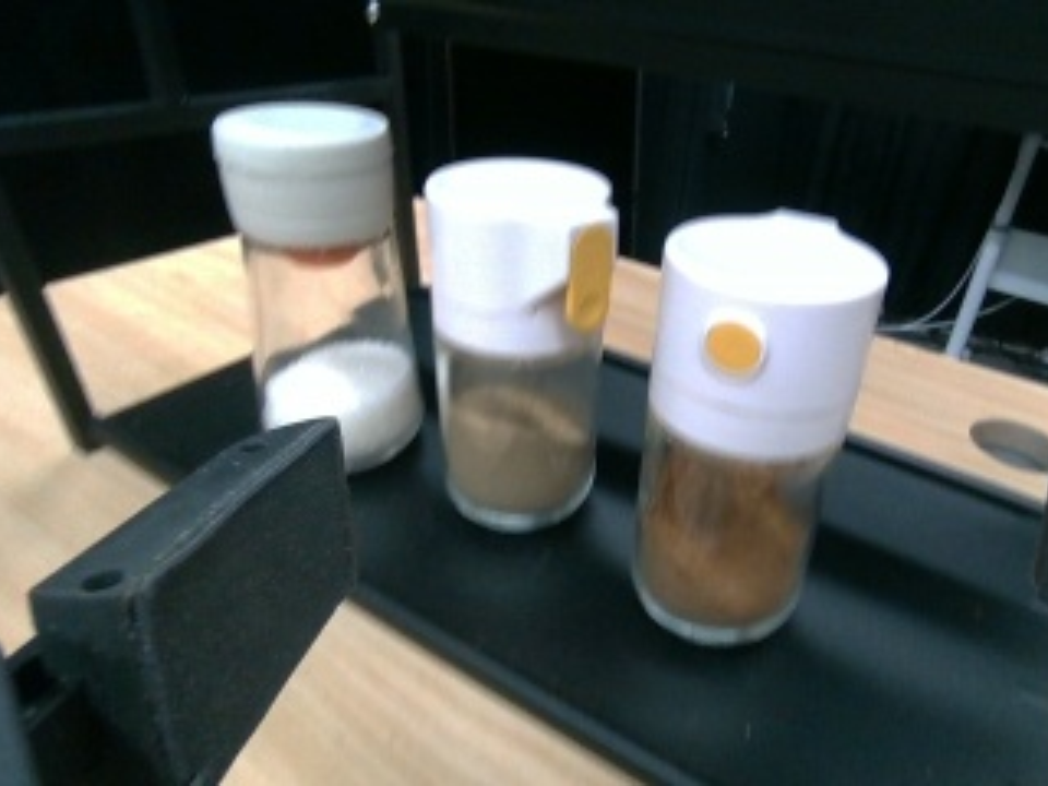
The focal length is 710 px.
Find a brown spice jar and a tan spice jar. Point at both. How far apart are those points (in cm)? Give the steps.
Brown spice jar: pixel (745, 420), depth: about 18.4 cm
Tan spice jar: pixel (519, 335), depth: about 22.4 cm
Gap in the image plane: about 6.9 cm
Depth gap = 22.4 - 18.4 = 4.0 cm
Straight-line distance = sqrt(gap in the image plane^2 + depth gap^2) = sqrt(6.9^2 + 4.0^2) = 8.0 cm
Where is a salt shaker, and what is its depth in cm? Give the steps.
Pixel: (319, 280)
Opposite edges: (248, 295), (400, 277)
Span in pixels = sqrt((400 - 248)^2 + (295 - 277)^2) = 153 px
True span: about 5.5 cm
Distance = focal length * true span / span in pixels = 710 * 5.5 / 153 = 25.5 cm
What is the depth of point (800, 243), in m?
0.20
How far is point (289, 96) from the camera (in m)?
0.34
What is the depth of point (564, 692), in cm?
21.8
